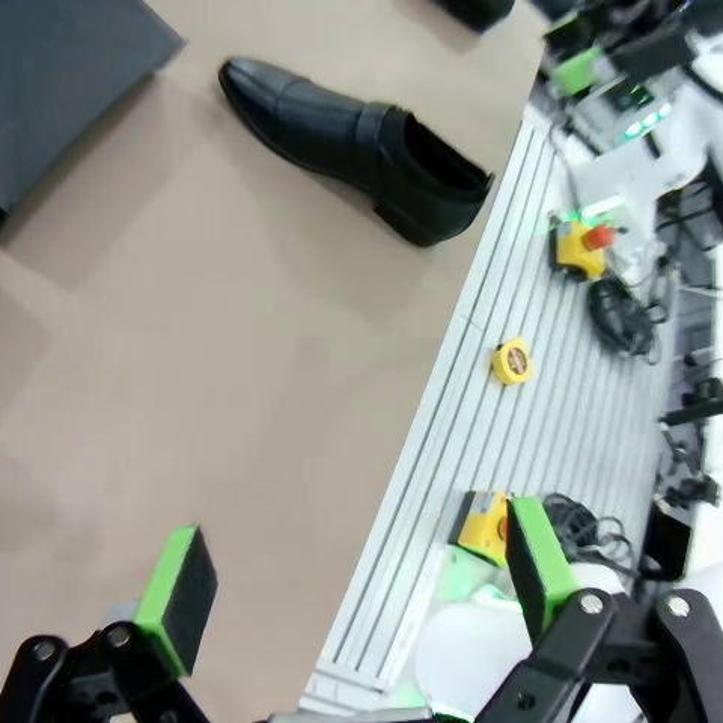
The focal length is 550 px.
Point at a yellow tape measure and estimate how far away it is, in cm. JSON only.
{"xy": [512, 360], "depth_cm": 73.2}
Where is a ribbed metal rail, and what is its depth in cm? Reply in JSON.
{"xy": [469, 437], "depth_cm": 69.5}
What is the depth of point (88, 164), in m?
0.384
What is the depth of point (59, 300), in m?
0.357
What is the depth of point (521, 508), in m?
0.130
